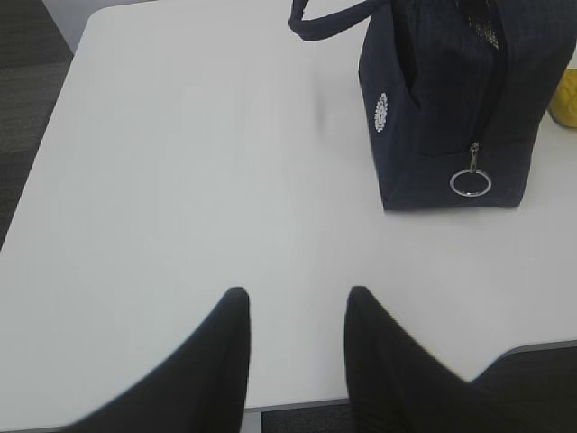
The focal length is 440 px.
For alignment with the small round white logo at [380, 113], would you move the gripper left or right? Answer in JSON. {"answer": "right"}
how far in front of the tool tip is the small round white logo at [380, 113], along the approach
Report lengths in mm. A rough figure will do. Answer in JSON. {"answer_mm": 265}
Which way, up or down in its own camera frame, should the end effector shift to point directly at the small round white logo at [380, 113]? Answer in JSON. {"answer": "up"}
